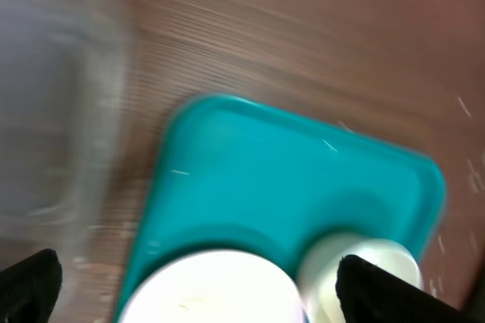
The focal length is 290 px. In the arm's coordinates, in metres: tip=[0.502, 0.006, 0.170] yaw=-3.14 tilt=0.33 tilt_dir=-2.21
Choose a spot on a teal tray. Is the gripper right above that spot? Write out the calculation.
Teal tray: pixel (269, 179)
Going straight down, the gripper lands at: (161, 163)
Error right in the picture ≈ 0.104 m
Error up in the picture ≈ -0.018 m
Picture right, in the arm's axes = (cos(yaw), sin(yaw)) = (cos(-3.14), sin(-3.14)) = (-1.000, -0.002)
Picture up, in the arm's axes = (-sin(yaw), cos(yaw)) = (0.002, -1.000)
Move = error right · picture right + error up · picture up = 0.104 · (-1.000, -0.002) + (-0.018) · (0.002, -1.000) = (-0.104, 0.018) m
New position = tip + move = (0.502, 0.006) + (-0.104, 0.018) = (0.398, 0.024) m
Length of the move = √((-0.104)² + 0.018²) = 0.106 m
Lined up (within 0.02 m)? 0.106 ≥ 0.02, so no
